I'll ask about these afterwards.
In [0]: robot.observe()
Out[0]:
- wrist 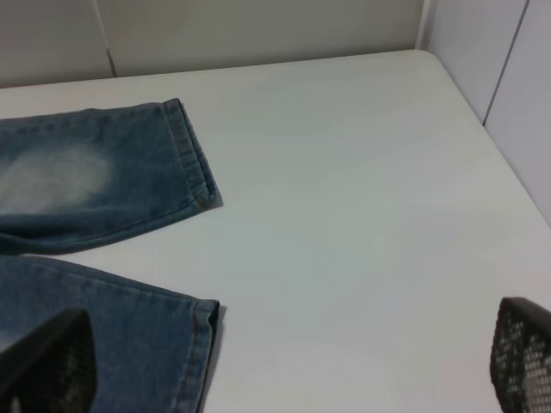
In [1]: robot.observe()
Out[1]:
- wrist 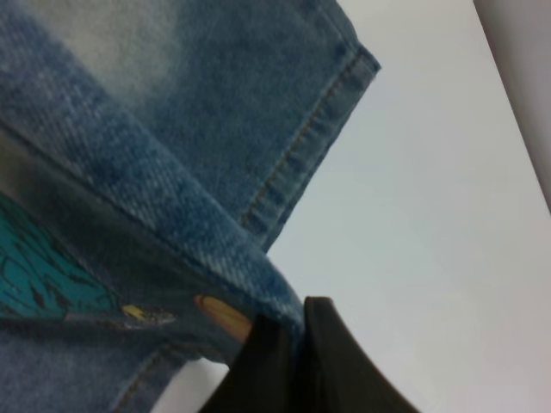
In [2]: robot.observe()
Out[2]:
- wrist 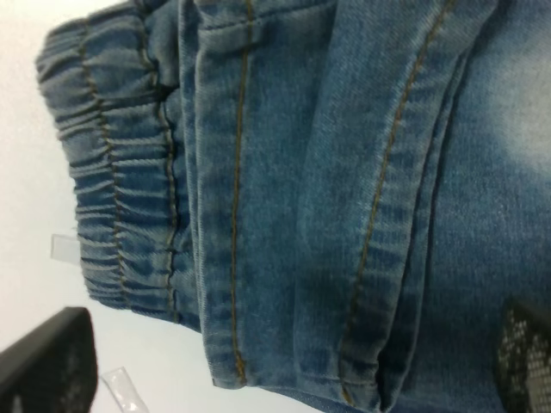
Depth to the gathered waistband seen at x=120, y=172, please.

Approx. 19.9 cm.

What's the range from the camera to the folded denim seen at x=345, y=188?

Approx. 18.7 cm.

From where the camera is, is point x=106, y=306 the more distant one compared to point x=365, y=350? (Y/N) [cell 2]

Y.

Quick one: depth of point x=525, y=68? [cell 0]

Approx. 51.5 cm.

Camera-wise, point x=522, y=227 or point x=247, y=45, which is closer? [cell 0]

Point x=522, y=227.

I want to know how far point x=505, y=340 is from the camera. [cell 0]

Approx. 10.9 cm.

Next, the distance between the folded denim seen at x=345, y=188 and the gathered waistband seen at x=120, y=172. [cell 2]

Approx. 8.5 cm.

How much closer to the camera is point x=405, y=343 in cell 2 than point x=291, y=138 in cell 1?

7.2 cm.

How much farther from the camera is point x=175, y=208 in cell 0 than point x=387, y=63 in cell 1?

19.4 cm.

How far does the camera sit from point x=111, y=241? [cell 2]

Approx. 21.1 cm.

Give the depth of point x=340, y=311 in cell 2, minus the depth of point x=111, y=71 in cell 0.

-47.8 cm.

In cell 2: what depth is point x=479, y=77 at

Approx. 18.9 cm.

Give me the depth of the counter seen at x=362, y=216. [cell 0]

Approx. 50.2 cm.

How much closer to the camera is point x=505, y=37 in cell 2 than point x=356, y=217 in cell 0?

31.9 cm.

